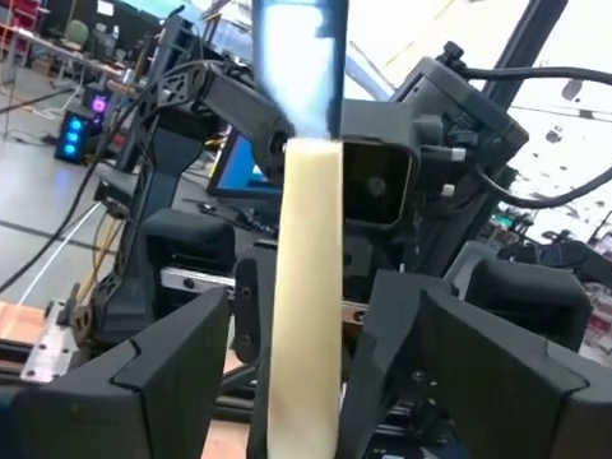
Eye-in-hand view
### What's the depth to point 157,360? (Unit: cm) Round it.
7

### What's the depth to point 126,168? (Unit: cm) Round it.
98

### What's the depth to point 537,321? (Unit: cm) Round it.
17

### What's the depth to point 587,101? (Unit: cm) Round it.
408

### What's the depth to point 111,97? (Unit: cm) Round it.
413

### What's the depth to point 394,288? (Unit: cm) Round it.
16

